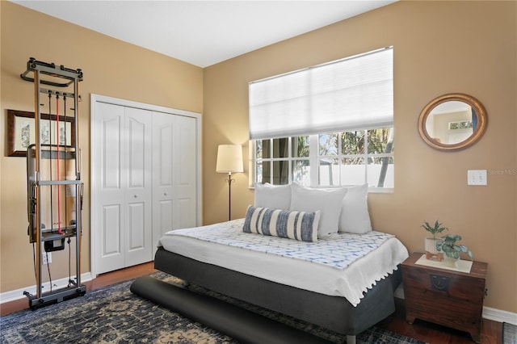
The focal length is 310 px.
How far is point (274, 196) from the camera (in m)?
3.266
